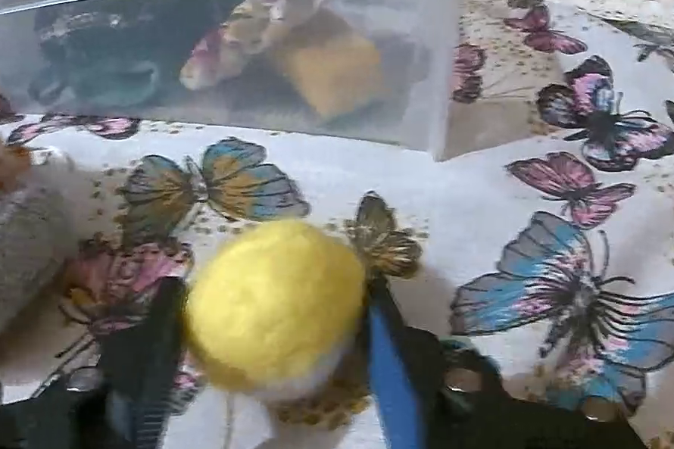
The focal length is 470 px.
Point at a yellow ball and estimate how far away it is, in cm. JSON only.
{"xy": [276, 303], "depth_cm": 9.9}
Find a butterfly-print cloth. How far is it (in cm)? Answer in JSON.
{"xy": [616, 244], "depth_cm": 12.3}
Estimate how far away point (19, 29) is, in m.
0.206
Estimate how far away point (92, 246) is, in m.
0.168
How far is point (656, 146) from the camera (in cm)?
16.0
